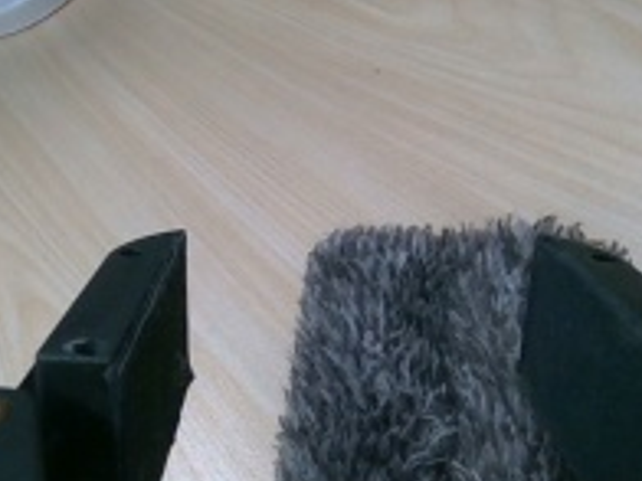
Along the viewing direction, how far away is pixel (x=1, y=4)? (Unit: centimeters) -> 34.7 centimeters
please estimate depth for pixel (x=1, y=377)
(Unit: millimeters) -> 216 millimeters
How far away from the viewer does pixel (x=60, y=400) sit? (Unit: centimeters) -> 6.9 centimeters
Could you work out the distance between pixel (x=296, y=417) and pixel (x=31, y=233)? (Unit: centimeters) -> 15.9 centimeters
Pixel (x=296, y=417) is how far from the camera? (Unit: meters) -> 0.133 meters
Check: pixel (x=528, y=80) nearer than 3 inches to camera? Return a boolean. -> false
